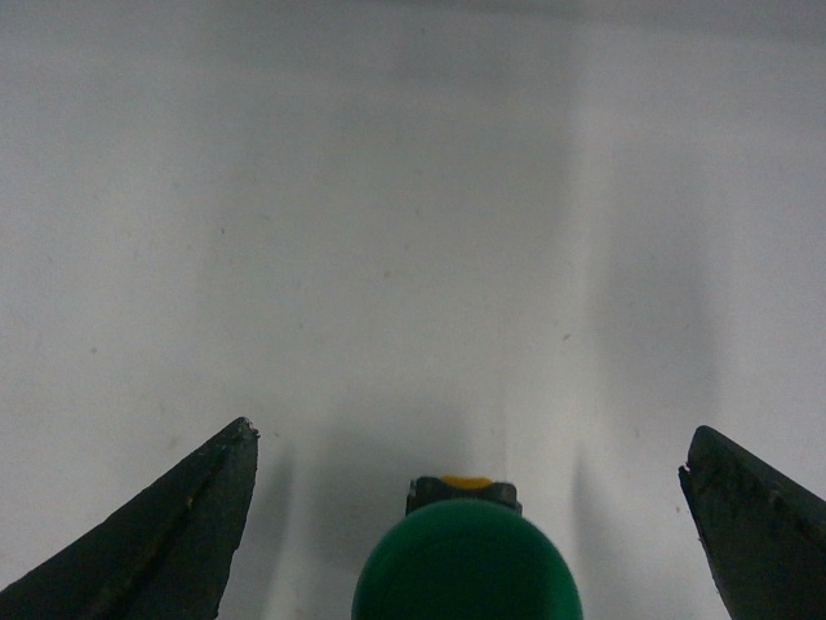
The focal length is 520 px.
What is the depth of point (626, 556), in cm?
15.7
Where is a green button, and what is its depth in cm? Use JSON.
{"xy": [462, 558], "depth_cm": 8.4}
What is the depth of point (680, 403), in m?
0.17
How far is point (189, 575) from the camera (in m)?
0.07
